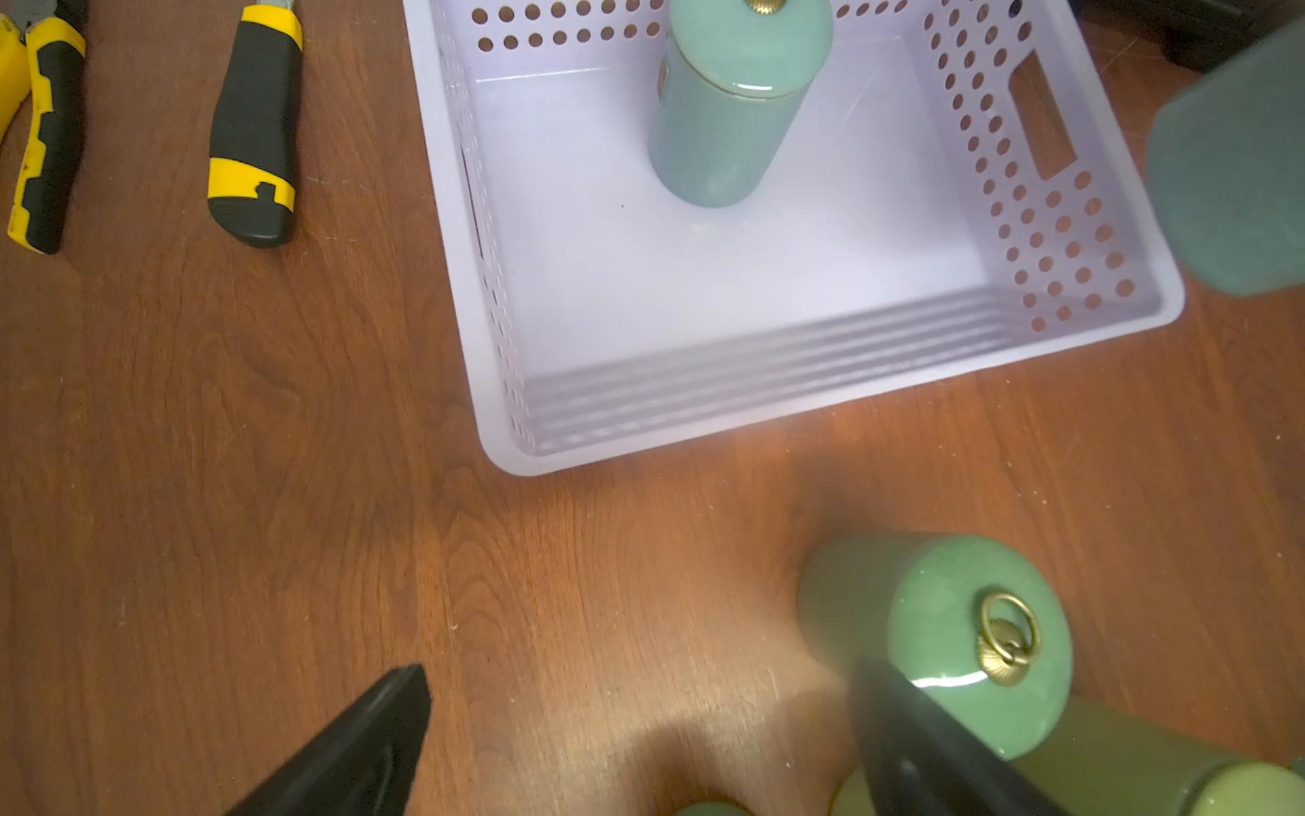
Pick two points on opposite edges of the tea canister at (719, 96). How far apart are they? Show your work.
Physical size ~ 7.3 cm
Edges: (657, 88), (798, 107)
Apparent size = sqrt((798 - 657)**2 + (107 - 88)**2) = 142 px
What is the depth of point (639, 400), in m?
0.265
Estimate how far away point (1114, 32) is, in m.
0.355
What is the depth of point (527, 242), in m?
0.273
